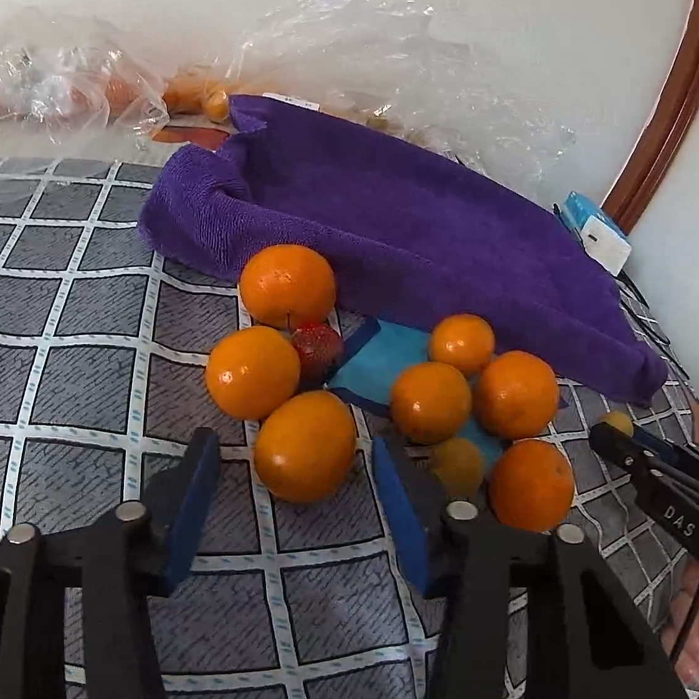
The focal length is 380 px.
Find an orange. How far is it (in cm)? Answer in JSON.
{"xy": [306, 445], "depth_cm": 10.9}
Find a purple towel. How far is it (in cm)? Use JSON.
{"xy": [420, 240], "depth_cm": 25.1}
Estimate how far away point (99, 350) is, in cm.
13.0
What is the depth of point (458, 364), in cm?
16.4
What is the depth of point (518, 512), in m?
0.121
